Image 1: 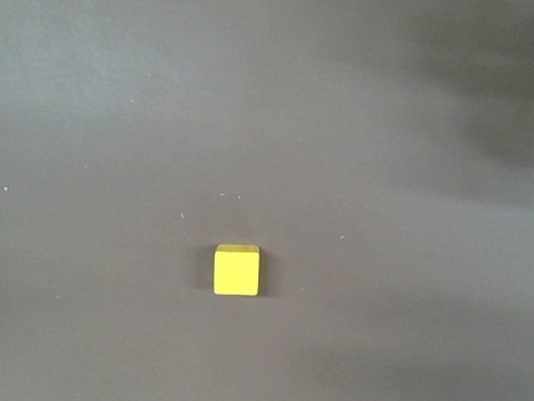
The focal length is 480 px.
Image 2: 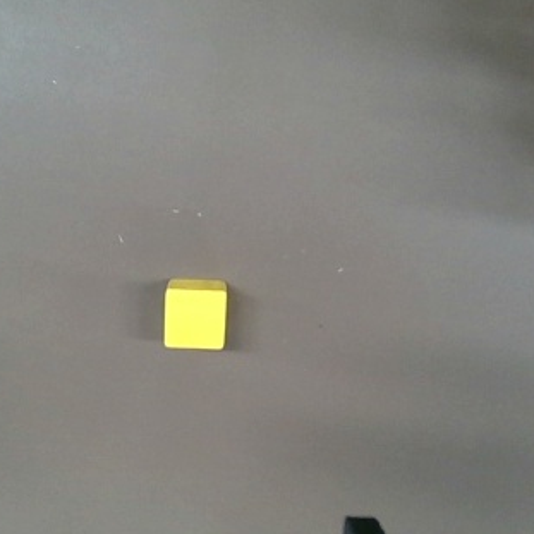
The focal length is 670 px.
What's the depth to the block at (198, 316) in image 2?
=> That's 544 mm.
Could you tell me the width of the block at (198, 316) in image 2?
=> 52 mm
